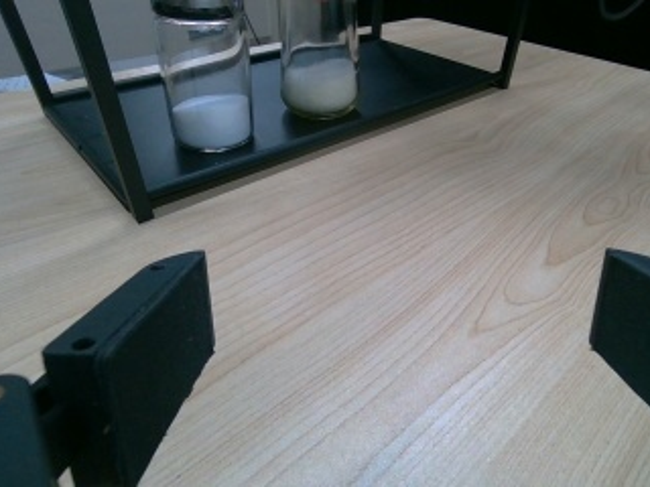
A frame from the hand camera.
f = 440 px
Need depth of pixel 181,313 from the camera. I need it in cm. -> Roughly 8.5 cm from the viewpoint.
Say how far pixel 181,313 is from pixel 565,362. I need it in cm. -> It's about 17.1 cm.
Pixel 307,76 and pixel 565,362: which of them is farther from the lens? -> Pixel 307,76.
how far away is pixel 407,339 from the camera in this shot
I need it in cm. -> Roughly 19.7 cm from the viewpoint.
